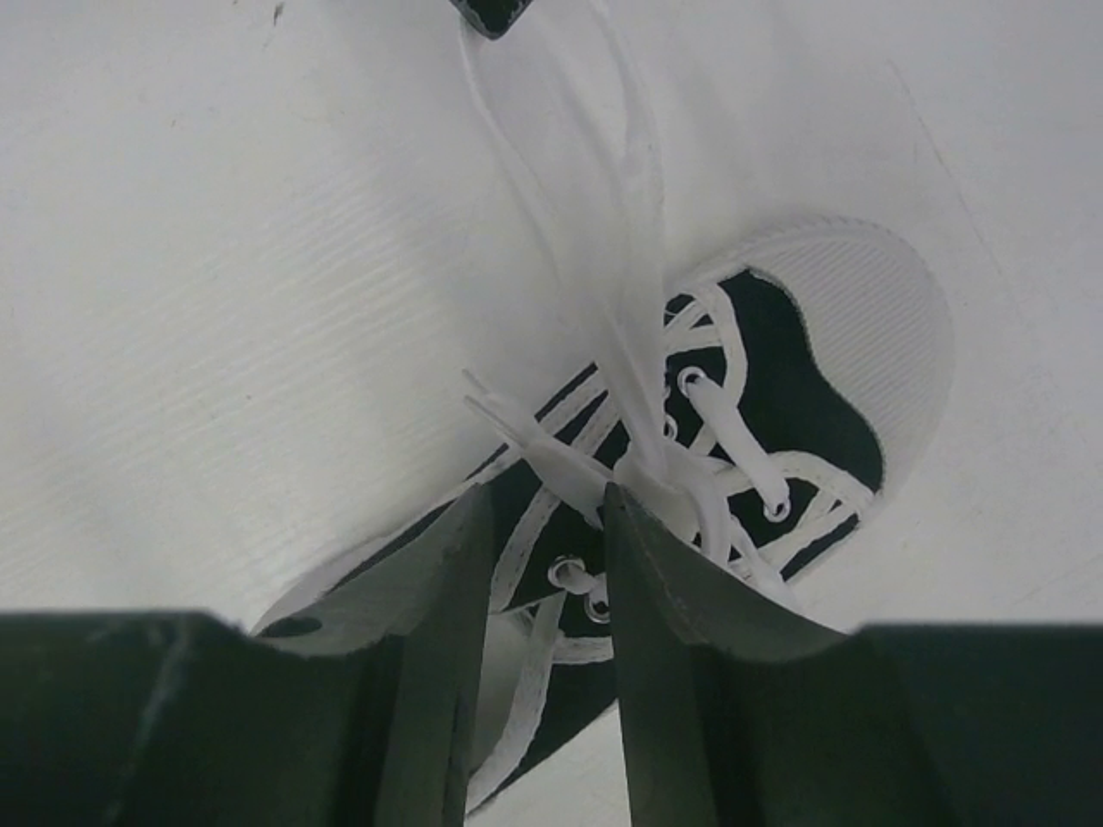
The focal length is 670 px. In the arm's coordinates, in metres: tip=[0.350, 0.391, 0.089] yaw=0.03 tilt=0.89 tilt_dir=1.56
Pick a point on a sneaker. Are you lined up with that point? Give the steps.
Sneaker: at (767, 400)
Spot straight below the gripper: (546, 499)
Gap right in the image ≈ 0.061 m
Gap up in the image ≈ 0.023 m
Image right, in the arm's axes = (cos(yaw), sin(yaw)) = (cos(0.03), sin(0.03)) = (1.000, 0.030)
Image up, in the arm's axes = (-sin(yaw), cos(yaw)) = (-0.030, 1.000)
Move = gap right * image right + gap up * image up = 0.061 * (1.000, 0.030) + 0.023 * (-0.030, 1.000) = (0.060, 0.025) m
New position = tip + move = (0.350, 0.391) + (0.060, 0.025) = (0.410, 0.416) m
Distance to move = sqrt(0.060^2 + 0.025^2) = 0.065 m
Lined up (within 0.02 m)? 0.065 >= 0.02, so no
